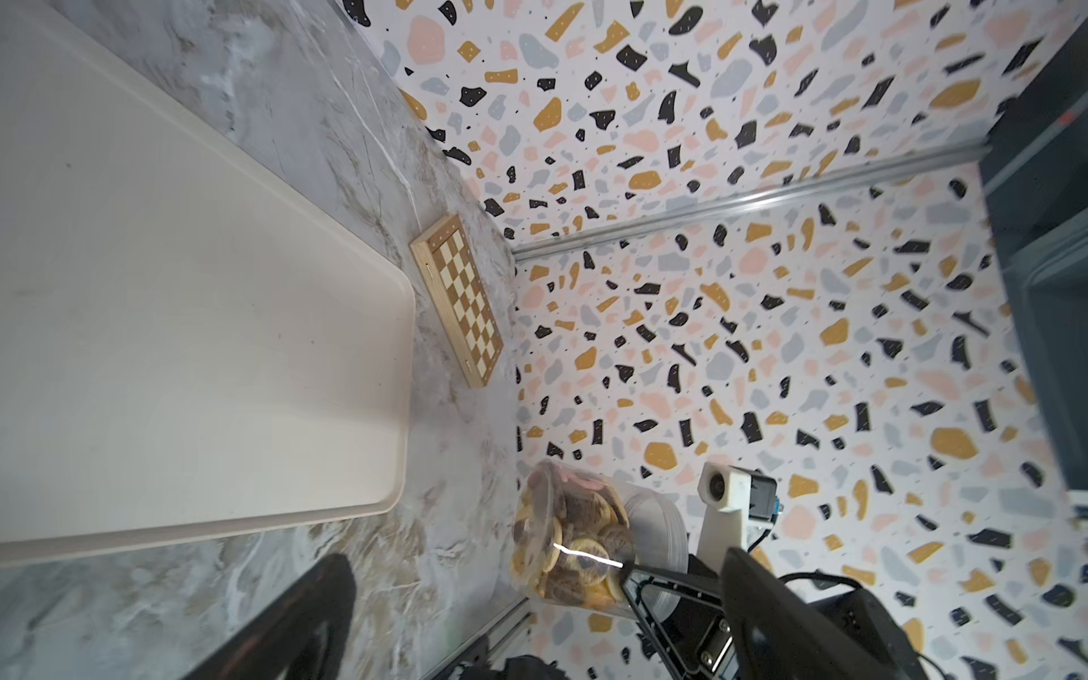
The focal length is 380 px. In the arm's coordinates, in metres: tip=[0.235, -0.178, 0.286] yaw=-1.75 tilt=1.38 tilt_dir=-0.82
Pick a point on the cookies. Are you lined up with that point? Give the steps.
Cookies: at (567, 539)
Going straight down, the gripper lands: left of the picture
Error right in the picture ≈ 0.151 m
Error up in the picture ≈ 0.007 m
Picture right, in the arm's axes = (cos(yaw), sin(yaw)) = (cos(-1.75), sin(-1.75)) = (-0.178, -0.984)
Picture up, in the arm's axes = (-sin(yaw), cos(yaw)) = (0.984, -0.178)
Move = error right × picture right + error up × picture up = 0.151 × (-0.178, -0.984) + 0.007 × (0.984, -0.178) = (-0.020, -0.150) m
Goal = tip + move = (0.235, -0.178) + (-0.020, -0.150) = (0.215, -0.328) m
Distance to move = √((-0.020)² + (-0.150)²) = 0.151 m
Lined up (within 0.02 m)? 0.151 ≥ 0.02, so no
